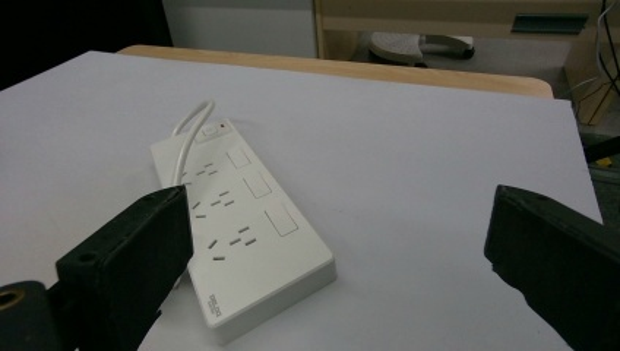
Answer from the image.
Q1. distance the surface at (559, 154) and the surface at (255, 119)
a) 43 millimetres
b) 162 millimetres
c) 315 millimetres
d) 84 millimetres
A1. c) 315 millimetres

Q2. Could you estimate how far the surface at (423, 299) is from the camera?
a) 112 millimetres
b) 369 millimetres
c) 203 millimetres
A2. c) 203 millimetres

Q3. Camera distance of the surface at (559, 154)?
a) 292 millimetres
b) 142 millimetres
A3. a) 292 millimetres

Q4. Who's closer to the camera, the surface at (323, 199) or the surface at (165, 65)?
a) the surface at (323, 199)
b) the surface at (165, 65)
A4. a) the surface at (323, 199)

